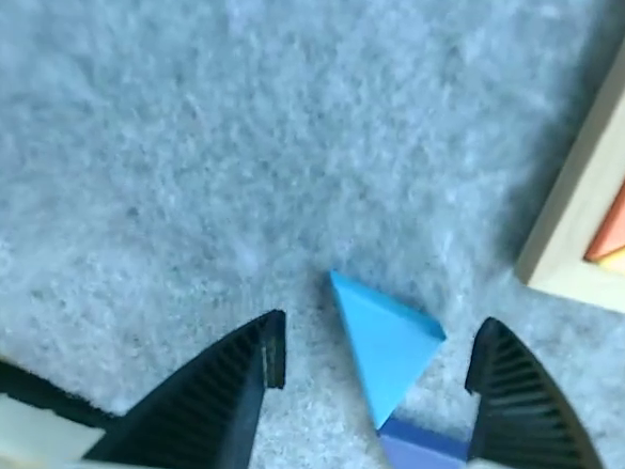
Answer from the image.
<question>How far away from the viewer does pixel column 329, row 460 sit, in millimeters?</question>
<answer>Its depth is about 147 mm.</answer>
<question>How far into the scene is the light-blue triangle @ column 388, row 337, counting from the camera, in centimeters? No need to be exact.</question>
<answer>The camera is 12 cm from the light-blue triangle @ column 388, row 337.</answer>
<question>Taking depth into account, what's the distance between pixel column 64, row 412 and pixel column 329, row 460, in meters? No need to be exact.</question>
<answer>Just about 0.08 m.</answer>
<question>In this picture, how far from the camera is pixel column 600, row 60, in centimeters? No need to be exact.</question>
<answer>10 cm from the camera.</answer>
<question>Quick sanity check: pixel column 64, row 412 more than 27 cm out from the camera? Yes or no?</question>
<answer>No.</answer>
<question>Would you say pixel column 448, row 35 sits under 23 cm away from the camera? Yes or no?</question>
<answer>Yes.</answer>
